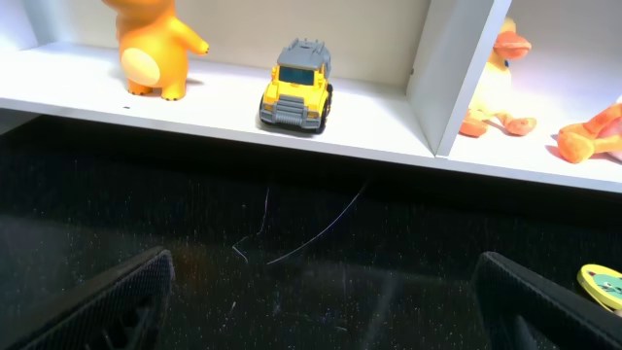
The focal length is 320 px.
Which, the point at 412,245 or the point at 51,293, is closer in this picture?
the point at 51,293

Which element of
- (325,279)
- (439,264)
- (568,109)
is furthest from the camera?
(568,109)

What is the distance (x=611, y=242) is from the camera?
0.357 m

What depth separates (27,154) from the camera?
385mm

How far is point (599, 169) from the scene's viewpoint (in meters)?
0.305

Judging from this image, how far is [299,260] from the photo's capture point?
0.294 metres

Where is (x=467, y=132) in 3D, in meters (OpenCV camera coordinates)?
(0.174, -0.046, 0.334)

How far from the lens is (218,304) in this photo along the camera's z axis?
0.248 meters

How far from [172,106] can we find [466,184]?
384 mm

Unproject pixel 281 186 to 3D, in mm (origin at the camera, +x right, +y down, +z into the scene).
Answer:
(-28, 13, 385)

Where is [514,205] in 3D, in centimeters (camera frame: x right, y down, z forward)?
(26.9, 3.8, 39.9)

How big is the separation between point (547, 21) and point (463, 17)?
0.161 meters

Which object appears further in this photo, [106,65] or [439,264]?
[106,65]

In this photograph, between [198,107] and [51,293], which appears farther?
[198,107]

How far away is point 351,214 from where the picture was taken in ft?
1.167

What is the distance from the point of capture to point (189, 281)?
263 millimetres

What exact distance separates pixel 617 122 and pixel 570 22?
0.127 meters

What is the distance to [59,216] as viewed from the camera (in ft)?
1.008

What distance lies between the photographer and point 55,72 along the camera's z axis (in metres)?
0.370

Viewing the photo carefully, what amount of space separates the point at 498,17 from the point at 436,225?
214 millimetres

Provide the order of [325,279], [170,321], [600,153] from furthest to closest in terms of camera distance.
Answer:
[600,153] → [325,279] → [170,321]

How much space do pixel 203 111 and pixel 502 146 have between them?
0.311m

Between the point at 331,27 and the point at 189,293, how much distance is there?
35.9cm
